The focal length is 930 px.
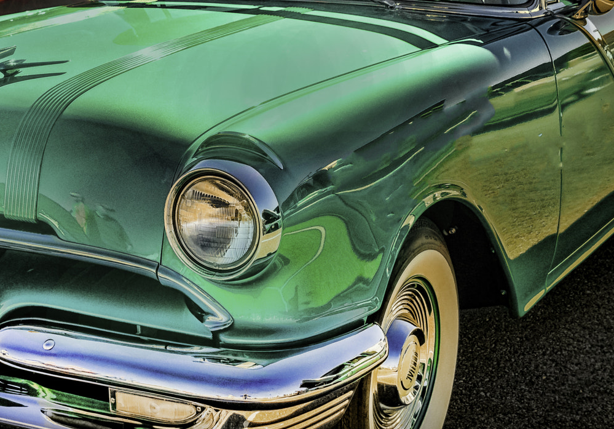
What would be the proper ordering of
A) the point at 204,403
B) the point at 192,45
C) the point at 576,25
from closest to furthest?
the point at 204,403 → the point at 192,45 → the point at 576,25

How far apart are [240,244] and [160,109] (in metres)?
0.43

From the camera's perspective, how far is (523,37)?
9.30 feet

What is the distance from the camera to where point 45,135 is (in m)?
2.10

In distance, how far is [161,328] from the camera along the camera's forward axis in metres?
1.92

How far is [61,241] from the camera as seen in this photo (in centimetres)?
203

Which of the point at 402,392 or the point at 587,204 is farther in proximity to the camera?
the point at 587,204

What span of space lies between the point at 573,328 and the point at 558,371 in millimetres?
364

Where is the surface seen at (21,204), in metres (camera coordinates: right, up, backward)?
(-0.65, 0.02, -2.07)

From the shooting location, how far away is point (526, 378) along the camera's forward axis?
3.20 meters

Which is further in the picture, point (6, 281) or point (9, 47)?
point (9, 47)

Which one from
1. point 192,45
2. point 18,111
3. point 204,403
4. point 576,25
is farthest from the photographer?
point 576,25

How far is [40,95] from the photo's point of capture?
2211mm

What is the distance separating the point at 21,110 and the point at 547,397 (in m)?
1.89

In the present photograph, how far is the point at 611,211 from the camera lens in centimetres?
344

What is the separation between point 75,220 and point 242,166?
1.38 feet

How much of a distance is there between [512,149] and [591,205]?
71 cm

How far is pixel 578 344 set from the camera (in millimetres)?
3456

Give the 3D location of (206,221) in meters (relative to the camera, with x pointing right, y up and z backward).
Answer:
(-0.21, -0.02, -1.90)

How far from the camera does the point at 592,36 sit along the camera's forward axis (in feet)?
10.3

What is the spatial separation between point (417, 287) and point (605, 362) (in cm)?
121

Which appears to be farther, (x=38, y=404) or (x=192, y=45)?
(x=192, y=45)

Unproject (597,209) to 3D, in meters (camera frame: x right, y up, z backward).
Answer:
(0.98, 0.02, -3.28)
